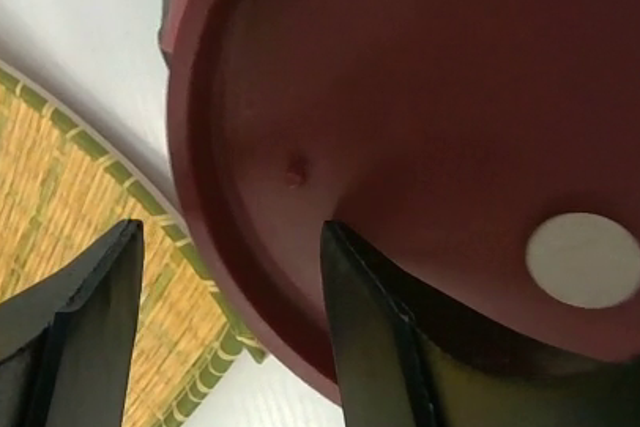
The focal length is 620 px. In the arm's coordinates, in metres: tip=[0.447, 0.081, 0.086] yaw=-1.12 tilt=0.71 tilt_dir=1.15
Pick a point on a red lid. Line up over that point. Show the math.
Red lid: at (457, 30)
Where the gripper would land: (257, 209)
Gap right in the image ~ 0.045 m
Gap up in the image ~ 0.049 m
Image right, in the arm's axes = (cos(yaw), sin(yaw)) = (cos(-1.12), sin(-1.12)) = (0.436, -0.900)
Image up, in the arm's axes = (-sin(yaw), cos(yaw)) = (0.900, 0.436)
Move = gap right * image right + gap up * image up = 0.045 * (0.436, -0.900) + 0.049 * (0.900, 0.436) = (0.064, -0.019) m
Goal = tip + move = (0.447, 0.081) + (0.064, -0.019) = (0.511, 0.062) m
Distance to move = sqrt(0.064**2 + (-0.019)**2) = 0.067 m
Lined up already (within 0.02 m)? 0.067 >= 0.02, so no
